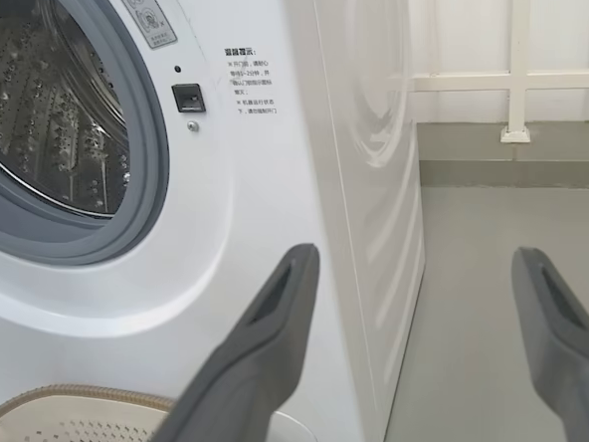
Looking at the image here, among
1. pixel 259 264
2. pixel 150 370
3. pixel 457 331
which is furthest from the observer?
pixel 457 331

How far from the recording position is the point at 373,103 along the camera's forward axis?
477 mm

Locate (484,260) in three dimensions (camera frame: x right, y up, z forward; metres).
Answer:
(0.328, -0.072, 0.834)

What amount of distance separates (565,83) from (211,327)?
88.9 centimetres

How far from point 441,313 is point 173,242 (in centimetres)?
45.1

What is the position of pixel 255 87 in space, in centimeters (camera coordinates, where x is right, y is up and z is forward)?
(-2.5, 8.7, 32.9)

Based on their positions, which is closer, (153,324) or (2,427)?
(153,324)

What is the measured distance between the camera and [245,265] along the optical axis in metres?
0.421

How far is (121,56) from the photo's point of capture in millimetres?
371

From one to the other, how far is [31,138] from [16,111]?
0.033 m

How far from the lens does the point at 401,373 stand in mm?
667

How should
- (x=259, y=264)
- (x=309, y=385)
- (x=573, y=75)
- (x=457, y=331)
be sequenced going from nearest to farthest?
1. (x=259, y=264)
2. (x=309, y=385)
3. (x=457, y=331)
4. (x=573, y=75)

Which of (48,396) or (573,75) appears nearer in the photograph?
(48,396)

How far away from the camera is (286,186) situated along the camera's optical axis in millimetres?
364

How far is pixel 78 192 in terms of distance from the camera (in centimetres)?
55.6

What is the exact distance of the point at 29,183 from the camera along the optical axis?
56.6 centimetres

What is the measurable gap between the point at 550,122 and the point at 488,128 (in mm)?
163

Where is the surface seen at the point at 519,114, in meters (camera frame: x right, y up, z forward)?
(0.502, 0.237, 1.033)

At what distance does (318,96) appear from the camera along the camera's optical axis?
1.136 ft

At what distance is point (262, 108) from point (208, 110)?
0.052 m

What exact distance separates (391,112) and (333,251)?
22.3cm

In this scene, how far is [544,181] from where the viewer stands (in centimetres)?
99.0
